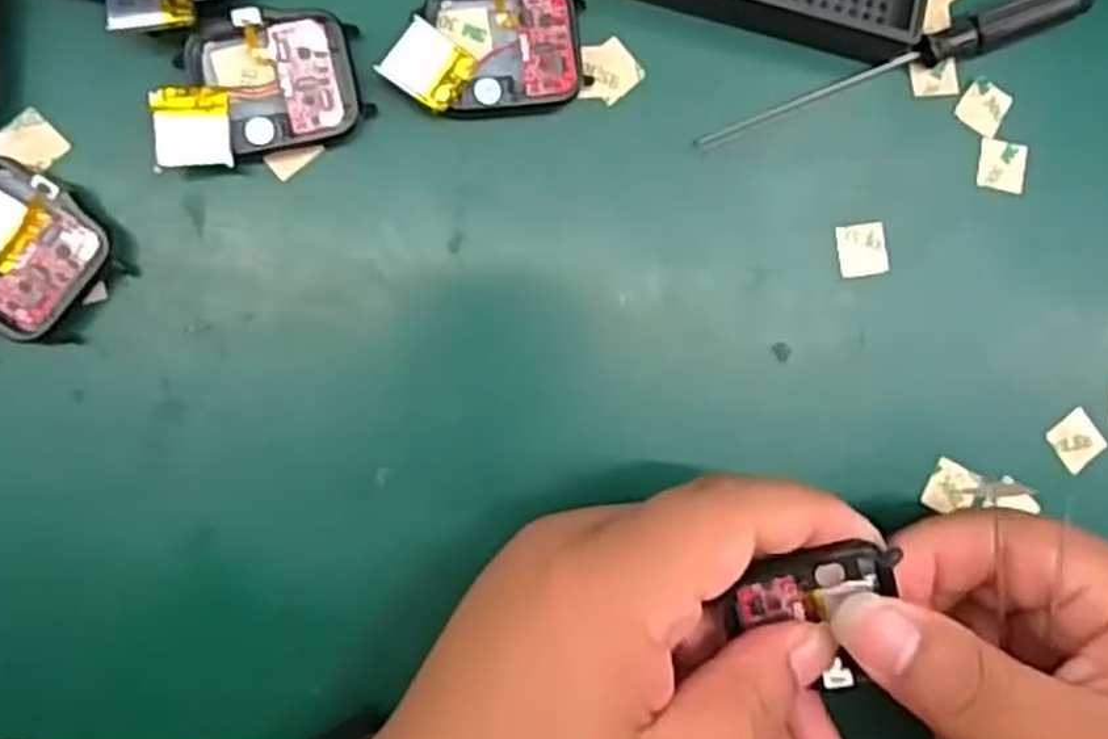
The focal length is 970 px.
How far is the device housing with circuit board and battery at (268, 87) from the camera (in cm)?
26.6
